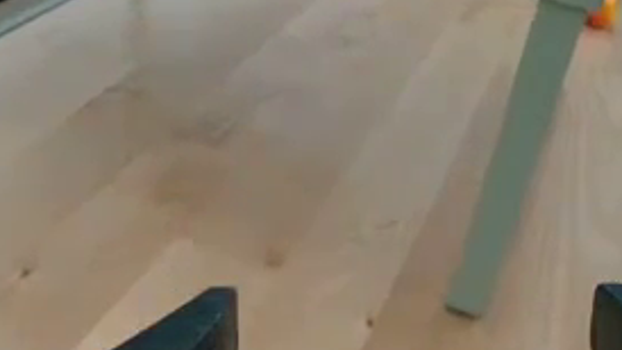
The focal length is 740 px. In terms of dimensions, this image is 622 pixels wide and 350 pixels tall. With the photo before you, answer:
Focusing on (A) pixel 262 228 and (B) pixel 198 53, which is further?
(B) pixel 198 53

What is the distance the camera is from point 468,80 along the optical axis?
1.523 feet

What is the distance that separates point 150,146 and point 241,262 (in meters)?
0.09

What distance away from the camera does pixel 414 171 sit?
0.38 m

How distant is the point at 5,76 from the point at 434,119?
23.7cm

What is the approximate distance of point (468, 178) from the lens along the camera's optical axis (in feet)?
1.25

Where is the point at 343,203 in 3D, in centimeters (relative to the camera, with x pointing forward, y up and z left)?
(35.2, -1.4, -1.6)

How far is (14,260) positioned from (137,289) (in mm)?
51

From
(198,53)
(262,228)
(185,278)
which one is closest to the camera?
(185,278)

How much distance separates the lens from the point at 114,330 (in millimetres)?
276

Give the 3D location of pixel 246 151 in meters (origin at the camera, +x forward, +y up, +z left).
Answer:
(0.376, 0.012, 0.032)

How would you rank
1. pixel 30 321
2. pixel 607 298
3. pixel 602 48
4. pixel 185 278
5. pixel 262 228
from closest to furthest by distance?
pixel 607 298, pixel 30 321, pixel 185 278, pixel 262 228, pixel 602 48

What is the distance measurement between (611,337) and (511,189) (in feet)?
0.55

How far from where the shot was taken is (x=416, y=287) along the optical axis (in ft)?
1.02

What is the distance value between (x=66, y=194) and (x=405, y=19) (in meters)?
0.29

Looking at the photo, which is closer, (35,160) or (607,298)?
(607,298)

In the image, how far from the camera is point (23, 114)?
37.5cm

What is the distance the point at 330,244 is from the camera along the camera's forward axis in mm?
327

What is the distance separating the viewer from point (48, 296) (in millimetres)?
284

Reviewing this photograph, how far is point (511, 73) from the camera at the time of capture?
481mm

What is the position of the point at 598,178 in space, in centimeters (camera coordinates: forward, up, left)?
(39.7, -0.2, -15.8)

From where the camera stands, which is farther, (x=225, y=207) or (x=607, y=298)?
(x=225, y=207)

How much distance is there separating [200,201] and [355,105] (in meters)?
0.12
